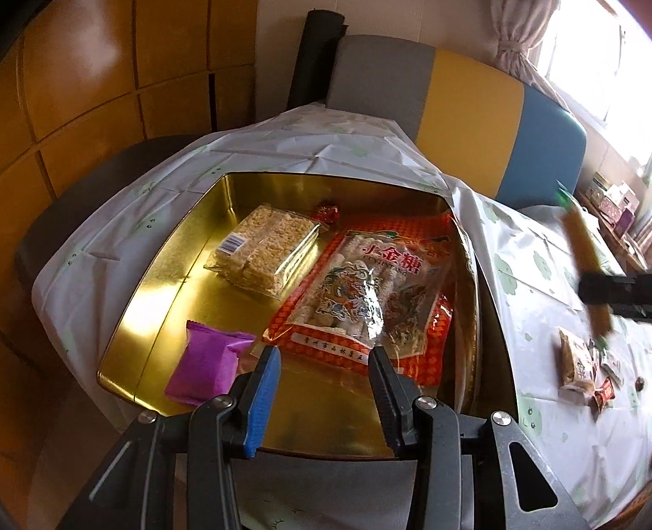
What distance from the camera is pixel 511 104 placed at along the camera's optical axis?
634 mm

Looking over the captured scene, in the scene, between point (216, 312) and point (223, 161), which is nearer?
point (216, 312)

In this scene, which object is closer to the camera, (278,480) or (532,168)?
(278,480)

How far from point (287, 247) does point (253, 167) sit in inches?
9.12

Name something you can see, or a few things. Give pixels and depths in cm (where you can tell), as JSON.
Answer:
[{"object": "purple foil pouch", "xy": [207, 365], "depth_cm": 14.6}, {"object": "shallow gold metal tin", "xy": [165, 285], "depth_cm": 19.5}, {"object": "white cloth-covered table", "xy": [549, 428]}]

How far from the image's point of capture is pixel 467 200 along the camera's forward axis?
0.356 metres

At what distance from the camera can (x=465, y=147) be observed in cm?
79.0

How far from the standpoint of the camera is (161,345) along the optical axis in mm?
177

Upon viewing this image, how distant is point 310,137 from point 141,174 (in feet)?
1.180

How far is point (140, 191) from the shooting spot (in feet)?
1.144

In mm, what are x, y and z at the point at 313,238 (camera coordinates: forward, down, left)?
(263, -27, 12)

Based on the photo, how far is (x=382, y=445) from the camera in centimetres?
13.9

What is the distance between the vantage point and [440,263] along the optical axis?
227mm

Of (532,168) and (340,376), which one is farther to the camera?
(532,168)

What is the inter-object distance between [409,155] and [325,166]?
22.8 centimetres

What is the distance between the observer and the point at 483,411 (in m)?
0.135

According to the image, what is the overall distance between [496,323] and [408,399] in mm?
128

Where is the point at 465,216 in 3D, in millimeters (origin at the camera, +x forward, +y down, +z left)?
(337, -74, -202)
